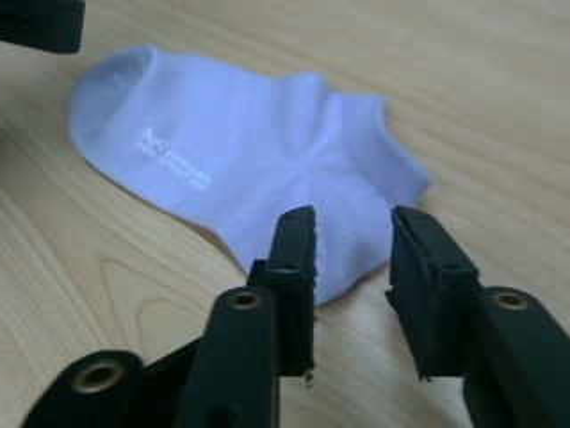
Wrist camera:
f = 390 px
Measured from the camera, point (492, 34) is 0.17 m away.
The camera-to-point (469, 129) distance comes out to 0.15 m.
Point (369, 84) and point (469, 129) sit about 0.05 m from each other.
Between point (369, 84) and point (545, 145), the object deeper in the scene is point (369, 84).
